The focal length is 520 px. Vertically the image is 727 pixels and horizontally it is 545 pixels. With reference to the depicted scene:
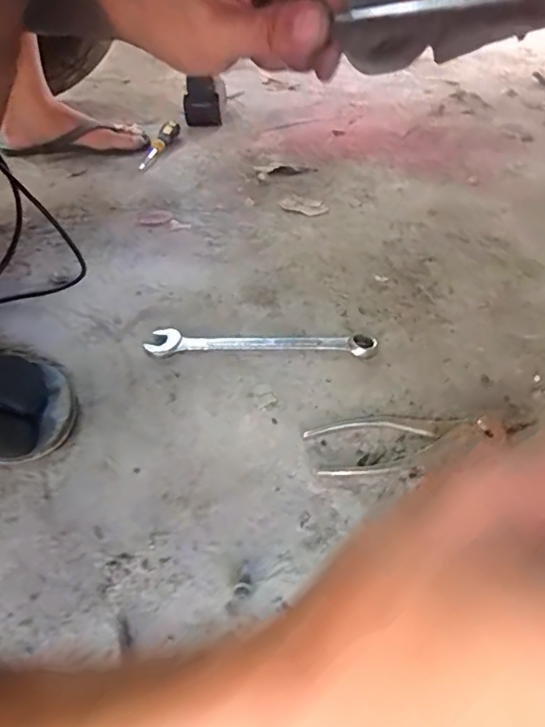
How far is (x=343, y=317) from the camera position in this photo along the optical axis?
0.569m

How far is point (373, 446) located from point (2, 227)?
2.010ft

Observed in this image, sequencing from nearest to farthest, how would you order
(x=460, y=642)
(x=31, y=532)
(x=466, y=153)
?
(x=460, y=642)
(x=31, y=532)
(x=466, y=153)

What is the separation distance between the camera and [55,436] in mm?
432

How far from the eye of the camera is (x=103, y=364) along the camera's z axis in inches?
20.48

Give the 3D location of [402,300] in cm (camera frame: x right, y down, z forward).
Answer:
(15.0, -7.3, 59.3)

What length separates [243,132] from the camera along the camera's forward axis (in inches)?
41.30

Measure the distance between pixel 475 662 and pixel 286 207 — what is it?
745mm

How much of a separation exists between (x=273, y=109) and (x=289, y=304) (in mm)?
786

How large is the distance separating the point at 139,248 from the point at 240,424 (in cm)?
33.3

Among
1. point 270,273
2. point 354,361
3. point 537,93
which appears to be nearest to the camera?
point 354,361

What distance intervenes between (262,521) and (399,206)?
0.580 meters

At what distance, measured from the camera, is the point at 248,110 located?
1154 millimetres

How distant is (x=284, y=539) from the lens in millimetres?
377

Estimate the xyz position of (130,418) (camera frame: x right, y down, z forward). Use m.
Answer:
(-0.127, 0.049, 0.467)

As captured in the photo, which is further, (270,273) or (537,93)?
(537,93)

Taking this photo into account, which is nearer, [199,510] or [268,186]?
[199,510]

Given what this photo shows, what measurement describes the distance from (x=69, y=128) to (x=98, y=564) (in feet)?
2.731

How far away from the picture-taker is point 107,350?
1.760 feet

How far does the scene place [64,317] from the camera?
0.571 meters

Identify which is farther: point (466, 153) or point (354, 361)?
point (466, 153)

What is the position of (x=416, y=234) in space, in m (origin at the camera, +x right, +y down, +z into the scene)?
(0.203, -0.182, 0.724)

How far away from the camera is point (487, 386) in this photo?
490mm
